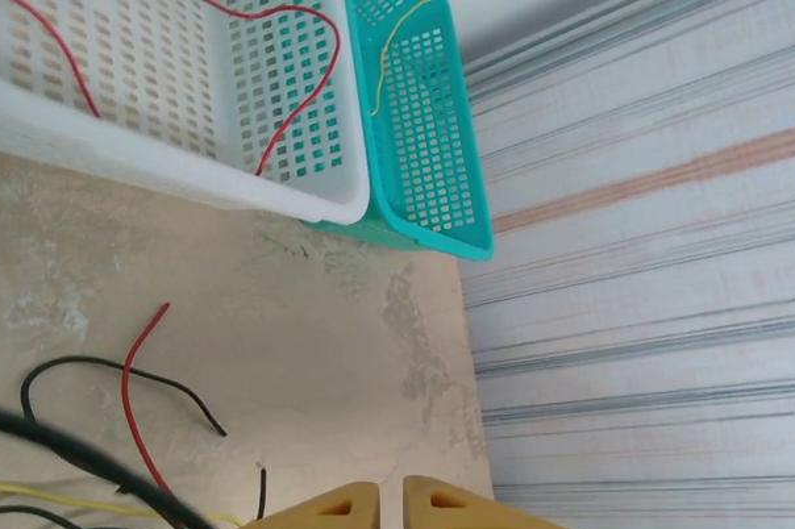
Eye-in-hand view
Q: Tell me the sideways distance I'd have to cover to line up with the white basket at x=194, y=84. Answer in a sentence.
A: Measured sideways from the fingers, the position of the white basket is 143 mm to the left.
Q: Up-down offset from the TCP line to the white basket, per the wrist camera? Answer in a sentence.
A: The end-effector-frame vertical offset from the gripper line to the white basket comes out to 58 mm up.
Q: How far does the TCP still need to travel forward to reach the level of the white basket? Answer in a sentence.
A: Along where the gripper points, the separation between its tips and the white basket is 342 mm.
